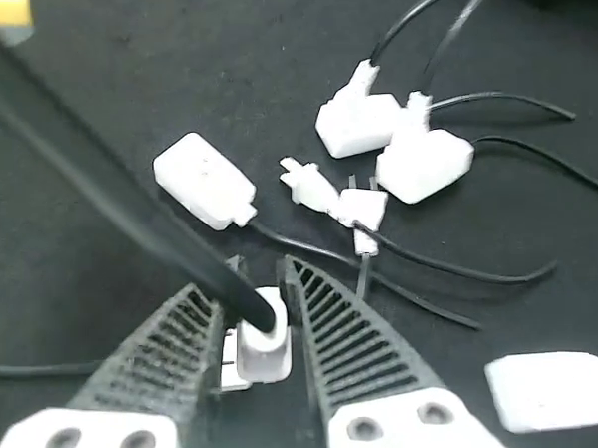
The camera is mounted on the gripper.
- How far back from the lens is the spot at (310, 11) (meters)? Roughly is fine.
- 0.35m
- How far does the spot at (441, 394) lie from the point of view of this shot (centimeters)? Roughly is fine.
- 8cm
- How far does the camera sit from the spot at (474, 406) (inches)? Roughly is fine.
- 8in
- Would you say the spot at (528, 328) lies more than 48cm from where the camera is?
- no
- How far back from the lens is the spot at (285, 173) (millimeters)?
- 270mm
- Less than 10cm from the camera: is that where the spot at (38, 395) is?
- no
